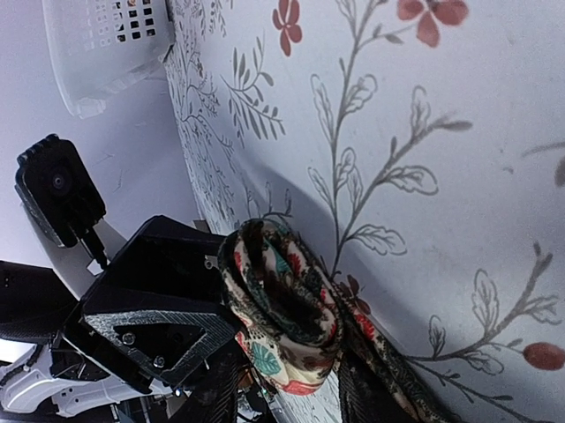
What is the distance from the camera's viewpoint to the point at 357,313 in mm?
85

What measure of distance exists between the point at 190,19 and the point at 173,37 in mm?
89

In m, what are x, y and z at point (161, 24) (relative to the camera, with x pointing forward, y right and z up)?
(0.218, -0.110, 0.165)

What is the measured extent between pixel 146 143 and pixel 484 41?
53.1 centimetres

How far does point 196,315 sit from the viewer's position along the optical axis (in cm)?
10.6

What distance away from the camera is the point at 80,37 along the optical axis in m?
0.176

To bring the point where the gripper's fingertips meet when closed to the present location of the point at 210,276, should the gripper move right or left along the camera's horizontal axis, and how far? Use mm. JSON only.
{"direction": "left", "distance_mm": 45}

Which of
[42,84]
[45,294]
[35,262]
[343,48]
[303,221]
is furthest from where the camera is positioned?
[35,262]

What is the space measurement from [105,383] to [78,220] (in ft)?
1.194

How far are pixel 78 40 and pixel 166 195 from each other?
14.88 inches

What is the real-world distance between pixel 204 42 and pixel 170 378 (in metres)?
0.186

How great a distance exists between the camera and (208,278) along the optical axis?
0.172 metres

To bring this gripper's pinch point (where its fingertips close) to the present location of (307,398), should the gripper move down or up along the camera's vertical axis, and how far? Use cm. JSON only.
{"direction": "down", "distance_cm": 9.5}

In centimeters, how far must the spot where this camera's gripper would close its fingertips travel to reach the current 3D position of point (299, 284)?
2.9

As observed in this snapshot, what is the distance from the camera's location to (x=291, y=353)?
3.27 inches

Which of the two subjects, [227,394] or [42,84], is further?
[42,84]

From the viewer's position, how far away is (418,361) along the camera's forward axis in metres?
0.063

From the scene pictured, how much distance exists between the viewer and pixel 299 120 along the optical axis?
0.082 m

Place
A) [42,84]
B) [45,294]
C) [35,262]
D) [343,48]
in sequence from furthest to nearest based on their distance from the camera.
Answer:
[35,262] > [42,84] > [45,294] > [343,48]

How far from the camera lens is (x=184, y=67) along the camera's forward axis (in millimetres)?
227

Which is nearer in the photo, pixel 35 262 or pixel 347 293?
pixel 347 293

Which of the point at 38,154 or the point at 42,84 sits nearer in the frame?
the point at 38,154

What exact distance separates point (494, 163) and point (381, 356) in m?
0.062

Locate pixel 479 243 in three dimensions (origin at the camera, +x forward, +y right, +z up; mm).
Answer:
(40, 31, -5)

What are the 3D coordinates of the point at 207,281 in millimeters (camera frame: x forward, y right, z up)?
(172, -46, -43)

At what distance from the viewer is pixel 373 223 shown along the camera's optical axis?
66 millimetres

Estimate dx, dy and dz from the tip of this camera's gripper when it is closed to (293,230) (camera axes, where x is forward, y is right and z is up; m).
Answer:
(0.021, 0.002, 0.044)
